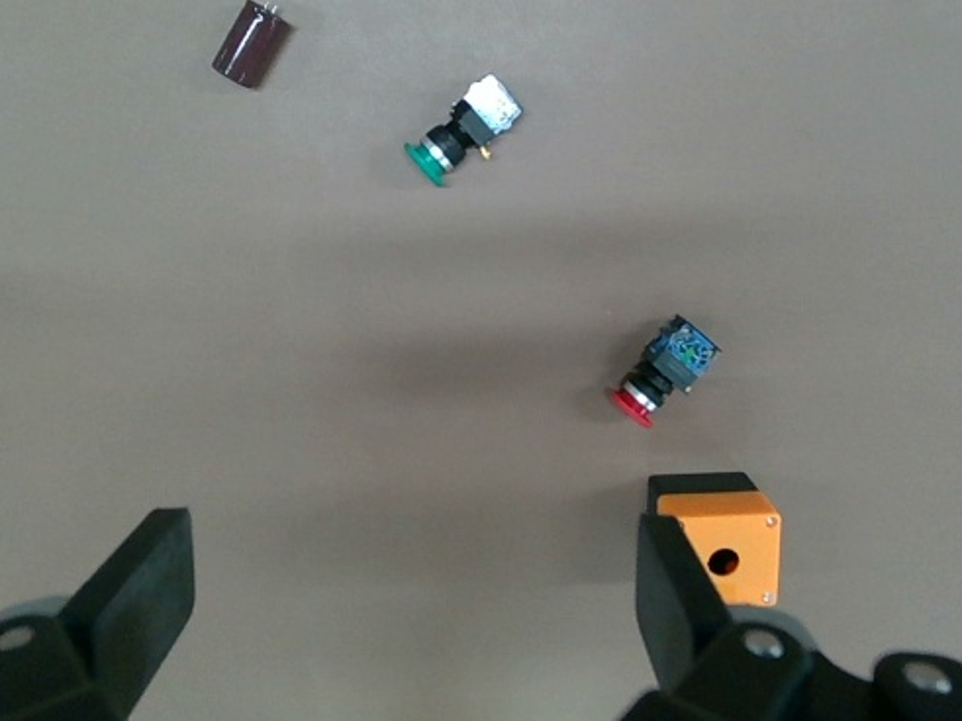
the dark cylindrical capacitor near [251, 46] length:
53 millimetres
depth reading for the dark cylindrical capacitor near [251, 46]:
493 millimetres
